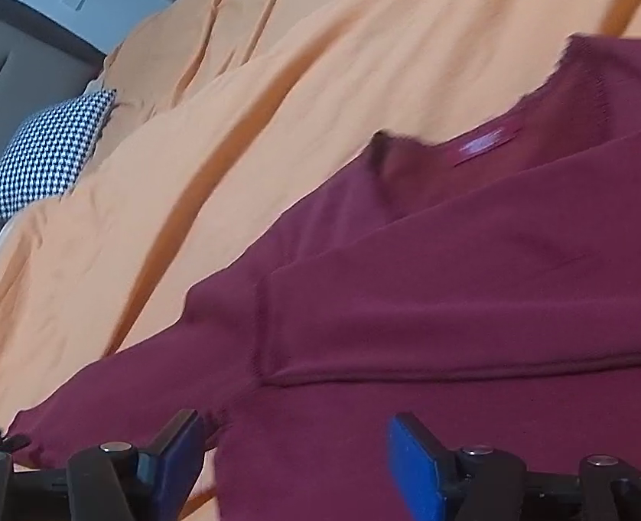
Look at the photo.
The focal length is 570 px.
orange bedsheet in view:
yes
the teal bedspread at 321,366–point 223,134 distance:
not visible
